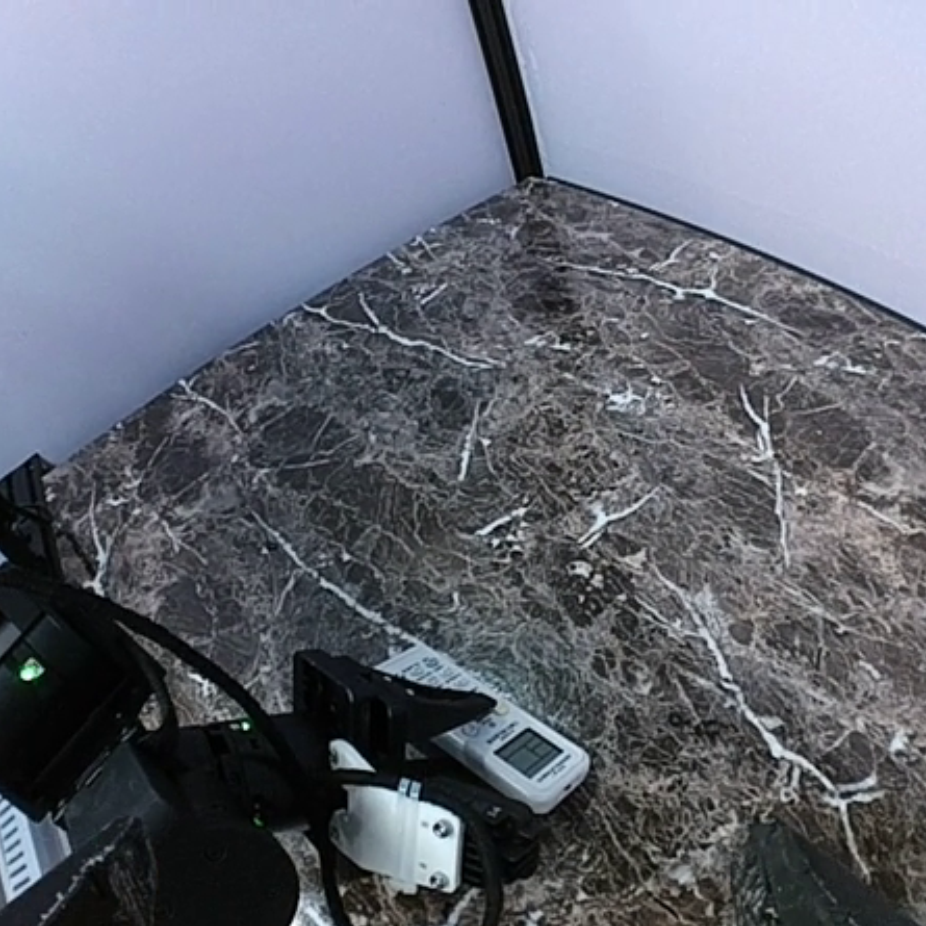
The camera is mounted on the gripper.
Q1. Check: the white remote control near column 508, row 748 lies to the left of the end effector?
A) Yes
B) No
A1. B) No

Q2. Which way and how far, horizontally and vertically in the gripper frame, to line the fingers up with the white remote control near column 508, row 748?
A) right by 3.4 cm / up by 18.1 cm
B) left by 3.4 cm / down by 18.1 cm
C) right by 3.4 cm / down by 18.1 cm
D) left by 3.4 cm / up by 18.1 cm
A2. C) right by 3.4 cm / down by 18.1 cm

